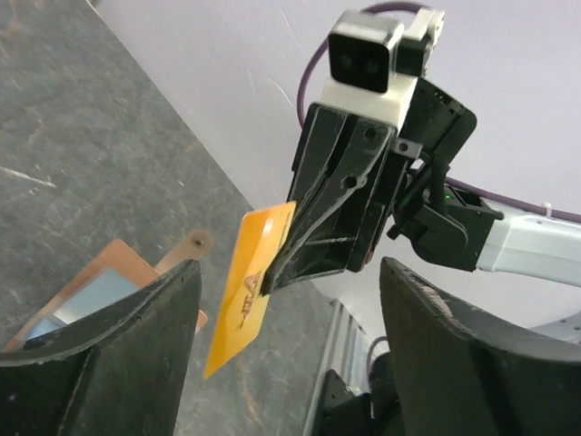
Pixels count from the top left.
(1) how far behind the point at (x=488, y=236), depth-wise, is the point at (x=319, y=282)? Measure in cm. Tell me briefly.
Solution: Estimated 41.9 cm.
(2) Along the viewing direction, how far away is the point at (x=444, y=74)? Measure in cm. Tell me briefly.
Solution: Looks like 61.0 cm.
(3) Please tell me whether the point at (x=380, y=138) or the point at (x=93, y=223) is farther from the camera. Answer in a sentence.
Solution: It's the point at (x=93, y=223).
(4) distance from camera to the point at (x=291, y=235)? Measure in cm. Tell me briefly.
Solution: Estimated at 21.8 cm.
